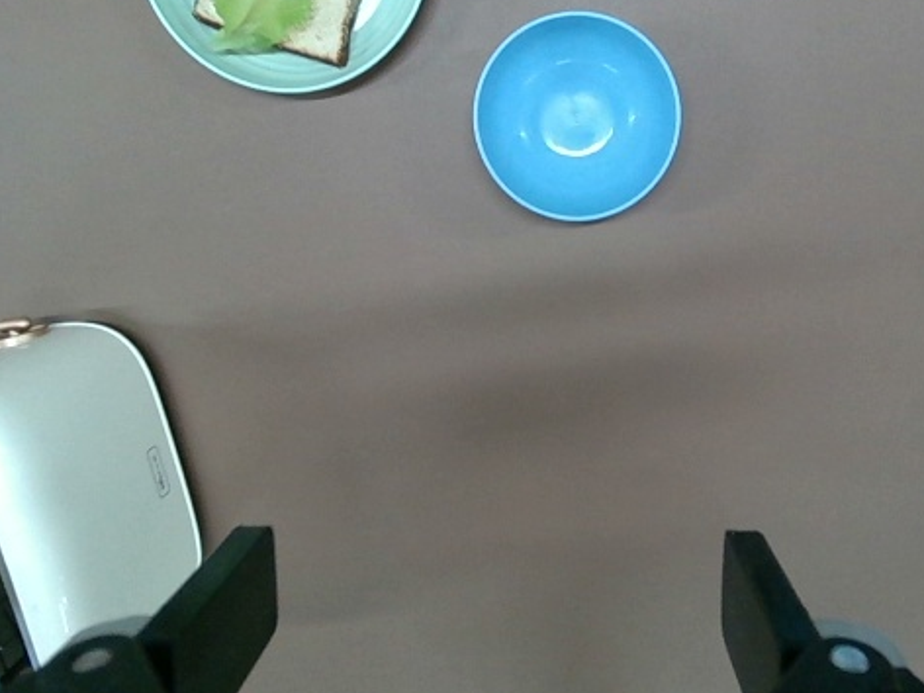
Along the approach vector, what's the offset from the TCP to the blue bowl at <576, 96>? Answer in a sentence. The approach depth from the fingertips to the blue bowl at <576, 96> is about 37.8 cm.
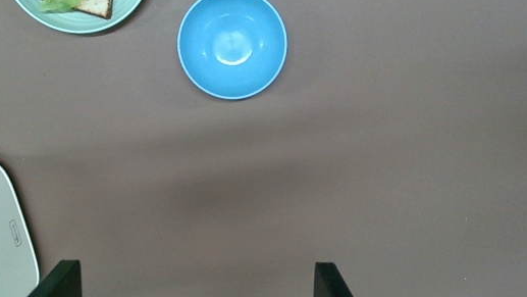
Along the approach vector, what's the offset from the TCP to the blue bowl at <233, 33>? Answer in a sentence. The approach depth from the fingertips to the blue bowl at <233, 33> is about 37.1 cm.
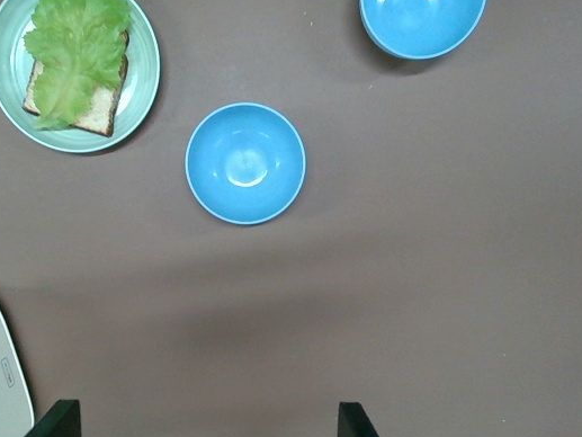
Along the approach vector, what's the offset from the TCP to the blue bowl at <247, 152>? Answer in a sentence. The approach depth from the fingertips to the blue bowl at <247, 152> is about 37.3 cm.
